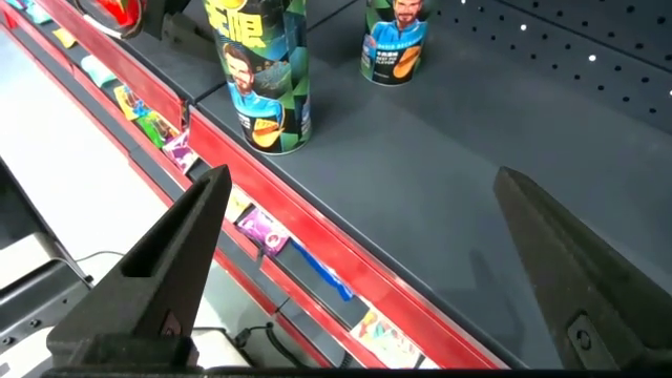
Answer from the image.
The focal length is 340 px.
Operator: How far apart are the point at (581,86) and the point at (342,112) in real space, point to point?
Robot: ~26 centimeters
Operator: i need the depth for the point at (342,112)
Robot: ~35 centimeters
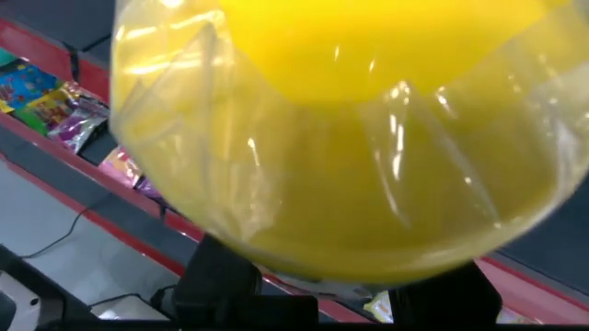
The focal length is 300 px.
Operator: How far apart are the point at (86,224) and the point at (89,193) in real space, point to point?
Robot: ~12 centimeters
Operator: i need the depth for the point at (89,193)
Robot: ~110 centimeters
